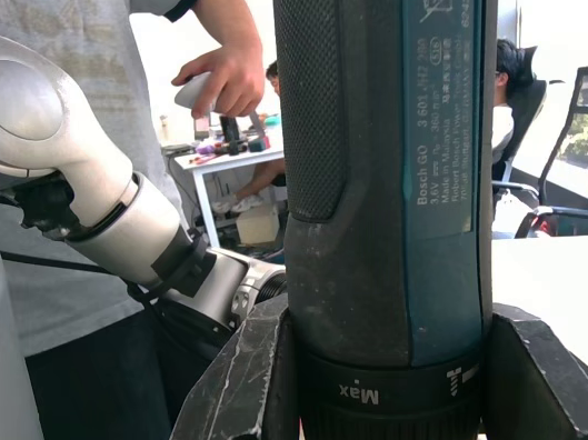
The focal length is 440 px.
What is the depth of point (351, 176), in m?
0.07
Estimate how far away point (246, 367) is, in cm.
6.8
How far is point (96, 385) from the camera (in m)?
0.54
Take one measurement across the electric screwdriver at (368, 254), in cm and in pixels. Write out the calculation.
Actual size ≈ 3.5 cm
Edge pixels: (286, 254), (489, 254)
Apparent size = 489 − 286 = 203 px
